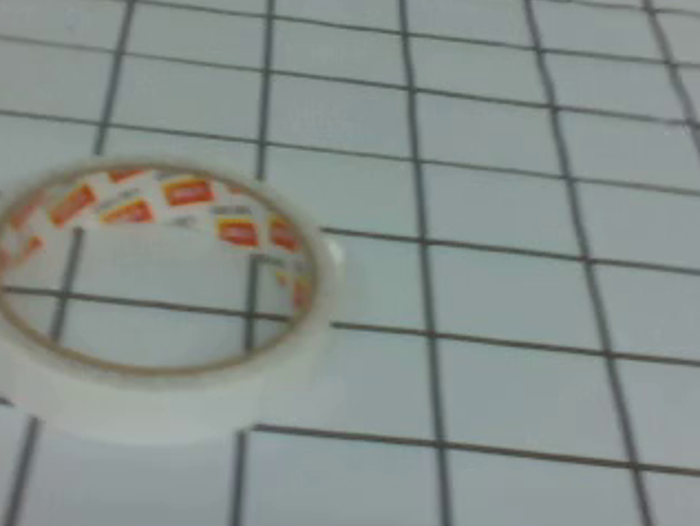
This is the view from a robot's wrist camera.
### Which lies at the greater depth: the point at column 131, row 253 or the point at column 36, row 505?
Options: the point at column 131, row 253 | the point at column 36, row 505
the point at column 131, row 253

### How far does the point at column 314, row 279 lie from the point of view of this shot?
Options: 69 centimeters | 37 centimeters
37 centimeters

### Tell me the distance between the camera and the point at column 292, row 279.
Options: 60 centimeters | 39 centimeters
39 centimeters

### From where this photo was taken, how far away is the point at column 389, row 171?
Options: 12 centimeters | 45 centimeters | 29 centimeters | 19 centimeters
45 centimeters

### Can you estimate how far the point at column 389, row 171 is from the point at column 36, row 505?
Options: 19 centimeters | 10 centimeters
19 centimeters

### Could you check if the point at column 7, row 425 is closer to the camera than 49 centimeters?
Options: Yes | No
Yes

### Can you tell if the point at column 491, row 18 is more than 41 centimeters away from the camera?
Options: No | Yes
Yes

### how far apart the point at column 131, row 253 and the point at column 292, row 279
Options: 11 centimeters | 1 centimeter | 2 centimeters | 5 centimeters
5 centimeters

